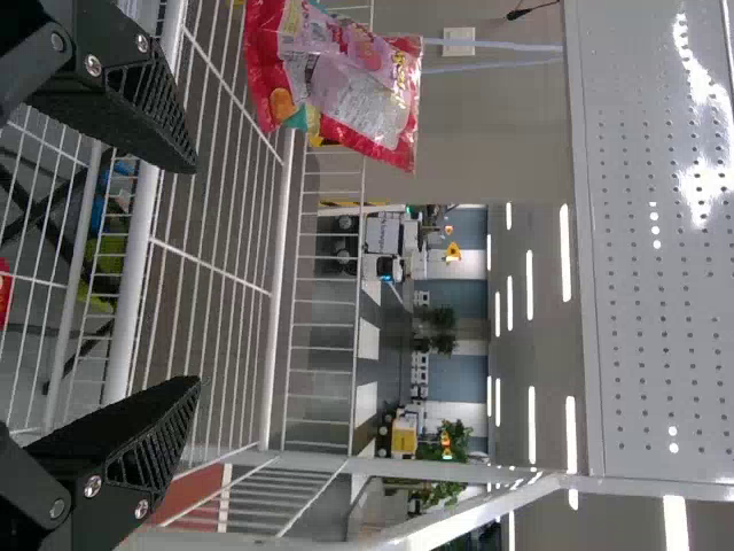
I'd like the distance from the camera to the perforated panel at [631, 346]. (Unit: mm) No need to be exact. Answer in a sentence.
The depth is 469 millimetres.
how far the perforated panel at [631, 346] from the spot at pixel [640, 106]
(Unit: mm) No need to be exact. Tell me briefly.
About 279 millimetres apart.
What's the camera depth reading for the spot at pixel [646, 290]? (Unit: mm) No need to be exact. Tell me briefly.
479 millimetres.
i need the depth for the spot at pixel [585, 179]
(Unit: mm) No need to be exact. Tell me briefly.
510 millimetres or so.
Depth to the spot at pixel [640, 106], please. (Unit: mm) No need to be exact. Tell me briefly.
521 millimetres, roughly.
